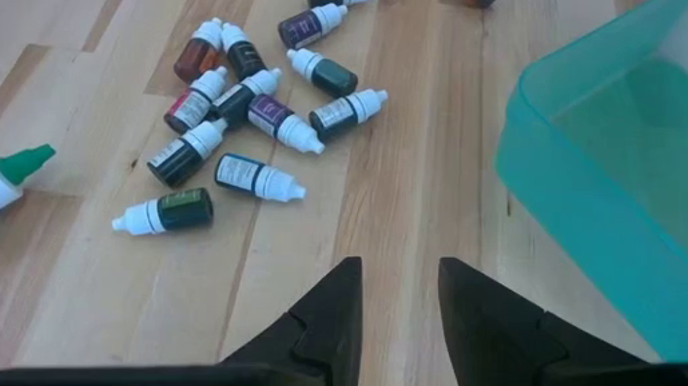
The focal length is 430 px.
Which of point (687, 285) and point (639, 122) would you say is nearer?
point (687, 285)

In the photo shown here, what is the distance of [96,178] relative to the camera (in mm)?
247

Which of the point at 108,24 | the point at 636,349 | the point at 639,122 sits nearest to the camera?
the point at 636,349

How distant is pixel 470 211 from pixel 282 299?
113mm

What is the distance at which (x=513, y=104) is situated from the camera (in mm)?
207

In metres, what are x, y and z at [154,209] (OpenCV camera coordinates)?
(-0.095, 0.008, 0.221)

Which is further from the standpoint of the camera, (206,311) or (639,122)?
(639,122)

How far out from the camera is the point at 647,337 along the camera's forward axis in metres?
0.206

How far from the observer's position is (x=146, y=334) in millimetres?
210

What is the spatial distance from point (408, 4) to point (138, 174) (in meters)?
0.215

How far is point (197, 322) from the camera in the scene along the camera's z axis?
0.697 ft

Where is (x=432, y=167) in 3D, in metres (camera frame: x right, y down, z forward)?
(0.052, -0.015, 0.253)

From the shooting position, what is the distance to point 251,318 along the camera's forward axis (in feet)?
0.701

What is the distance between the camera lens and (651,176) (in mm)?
251

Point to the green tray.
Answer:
[625, 156]

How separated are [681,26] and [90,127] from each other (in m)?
0.376

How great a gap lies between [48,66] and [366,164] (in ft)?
0.701

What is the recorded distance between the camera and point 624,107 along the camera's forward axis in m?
0.273
